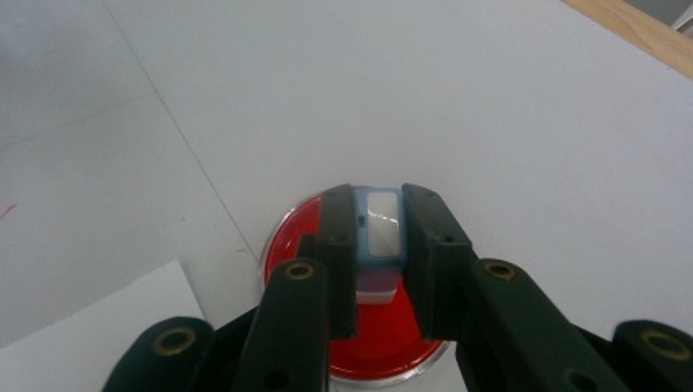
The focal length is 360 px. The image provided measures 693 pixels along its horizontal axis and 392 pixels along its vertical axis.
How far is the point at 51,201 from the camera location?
6.21 inches

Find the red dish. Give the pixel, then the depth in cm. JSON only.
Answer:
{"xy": [381, 338], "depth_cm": 12.6}

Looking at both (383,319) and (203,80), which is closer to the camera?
(383,319)

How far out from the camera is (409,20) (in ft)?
0.813

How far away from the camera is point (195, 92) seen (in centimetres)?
19.8

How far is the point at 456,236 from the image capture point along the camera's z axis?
7.7cm

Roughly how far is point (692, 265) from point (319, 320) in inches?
7.82

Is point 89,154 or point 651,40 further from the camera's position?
point 651,40

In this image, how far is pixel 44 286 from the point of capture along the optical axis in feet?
0.456

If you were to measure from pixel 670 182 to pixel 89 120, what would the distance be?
0.310 metres

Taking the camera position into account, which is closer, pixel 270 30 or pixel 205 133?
pixel 205 133

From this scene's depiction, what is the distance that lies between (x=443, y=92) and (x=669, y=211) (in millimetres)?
132

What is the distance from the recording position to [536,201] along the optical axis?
0.581 ft

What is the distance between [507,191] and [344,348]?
0.113 meters

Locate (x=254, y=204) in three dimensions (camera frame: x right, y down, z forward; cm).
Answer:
(-4.2, 0.4, 16.5)

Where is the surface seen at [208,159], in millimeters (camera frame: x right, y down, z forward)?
(-68, -18, 176)

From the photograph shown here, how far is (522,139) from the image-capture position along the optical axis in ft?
0.651

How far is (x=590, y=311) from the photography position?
0.493ft
